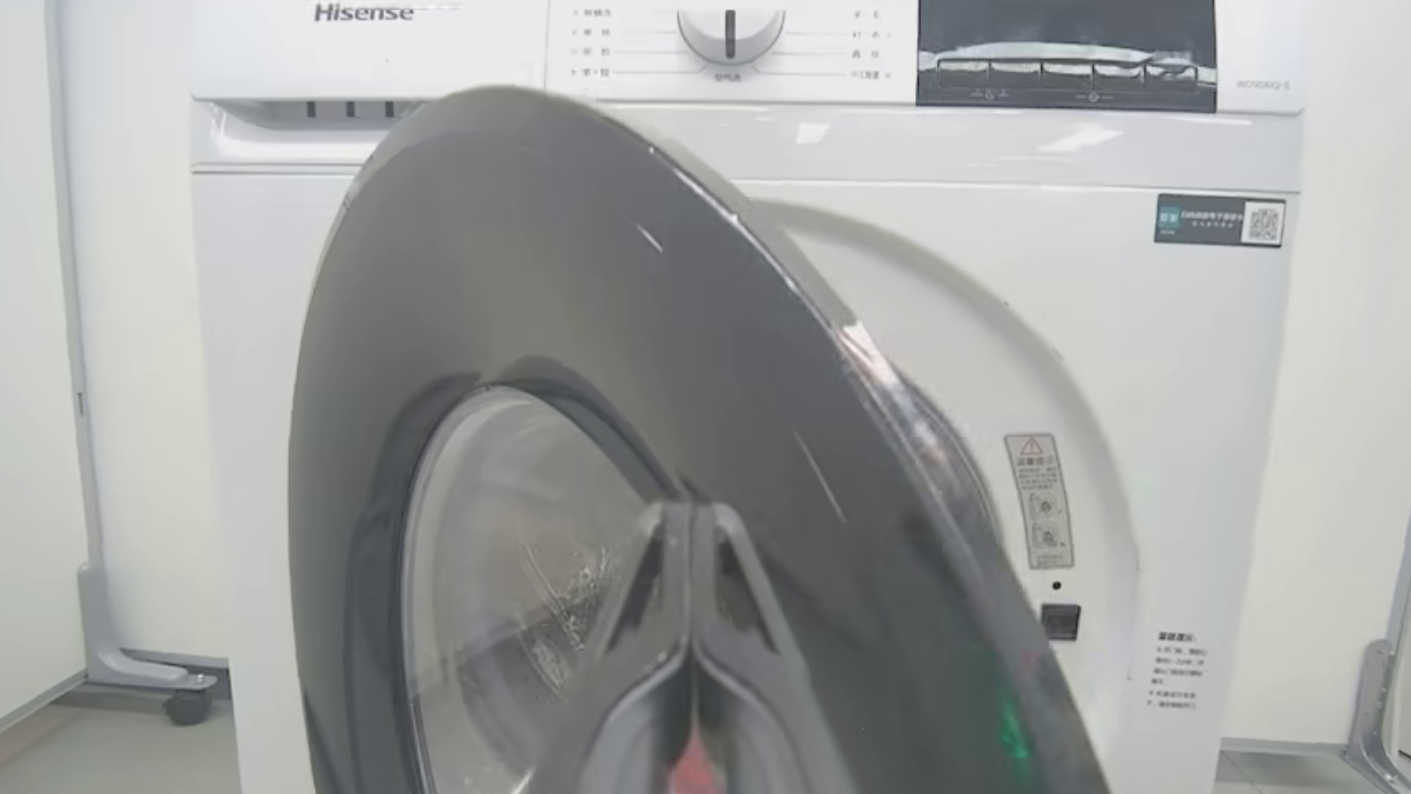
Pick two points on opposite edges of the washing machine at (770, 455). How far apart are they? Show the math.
True span ≈ 53.5 cm
Edges: (215, 455), (1265, 455)
Apparent span = 1265 − 215 = 1050 px
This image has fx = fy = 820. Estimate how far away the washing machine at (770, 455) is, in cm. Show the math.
Distance = focal length × true span / apparent span = 820 × 53.5 / 1050 = 41.8 cm
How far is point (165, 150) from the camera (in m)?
0.909
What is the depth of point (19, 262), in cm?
87.7
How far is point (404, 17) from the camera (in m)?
0.392
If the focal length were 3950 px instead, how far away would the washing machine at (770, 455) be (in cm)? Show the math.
Distance = focal length × true span / apparent span = 3950 × 53.5 / 1050 = 201.3 cm
